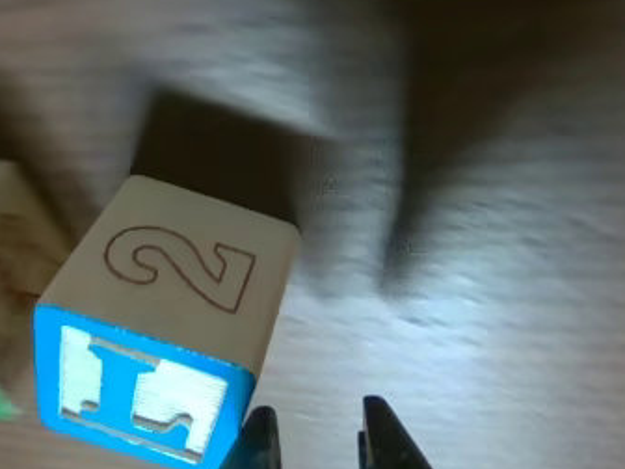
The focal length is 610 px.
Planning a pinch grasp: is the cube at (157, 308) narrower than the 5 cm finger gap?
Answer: Yes.
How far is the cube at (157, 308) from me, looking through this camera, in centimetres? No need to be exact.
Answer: About 8 cm.
